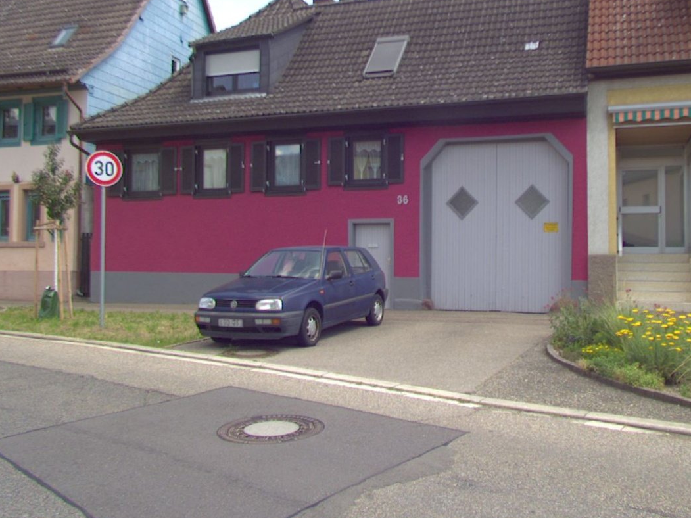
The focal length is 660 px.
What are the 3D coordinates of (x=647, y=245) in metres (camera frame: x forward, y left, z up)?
(16.27, -7.74, 0.33)

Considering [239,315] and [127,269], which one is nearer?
[239,315]

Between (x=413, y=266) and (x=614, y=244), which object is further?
(x=413, y=266)

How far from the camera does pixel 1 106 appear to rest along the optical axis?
64.8 feet

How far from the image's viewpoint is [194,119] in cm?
1613

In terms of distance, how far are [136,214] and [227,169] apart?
119 inches

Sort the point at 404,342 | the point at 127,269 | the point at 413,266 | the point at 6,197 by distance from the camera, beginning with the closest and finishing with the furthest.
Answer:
the point at 404,342
the point at 413,266
the point at 127,269
the point at 6,197

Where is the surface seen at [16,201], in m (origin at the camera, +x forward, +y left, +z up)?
(19.23, 9.27, 1.60)

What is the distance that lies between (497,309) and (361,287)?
439 cm

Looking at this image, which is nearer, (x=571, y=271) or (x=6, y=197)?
(x=571, y=271)

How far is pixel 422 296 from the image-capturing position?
47.3ft

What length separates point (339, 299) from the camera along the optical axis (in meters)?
10.2

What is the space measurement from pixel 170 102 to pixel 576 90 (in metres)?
10.4

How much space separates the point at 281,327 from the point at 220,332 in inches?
34.4

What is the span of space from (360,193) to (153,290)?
6168 millimetres

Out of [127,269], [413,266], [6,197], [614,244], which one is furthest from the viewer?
[6,197]

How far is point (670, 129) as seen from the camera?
502 inches

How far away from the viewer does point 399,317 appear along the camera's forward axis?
528 inches

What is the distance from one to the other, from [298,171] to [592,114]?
6846 mm

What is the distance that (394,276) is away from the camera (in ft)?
48.1

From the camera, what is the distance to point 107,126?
17.0 metres

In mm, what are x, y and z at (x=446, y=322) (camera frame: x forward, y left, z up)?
(12260, -1917, -1157)

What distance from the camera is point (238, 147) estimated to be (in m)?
16.3
